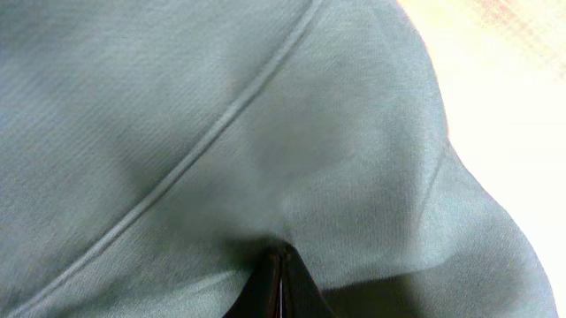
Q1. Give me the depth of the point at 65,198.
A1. 3.3 inches.

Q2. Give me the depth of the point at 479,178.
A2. 4.7 inches.

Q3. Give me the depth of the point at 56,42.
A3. 3.1 inches.

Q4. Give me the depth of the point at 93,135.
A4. 3.3 inches.

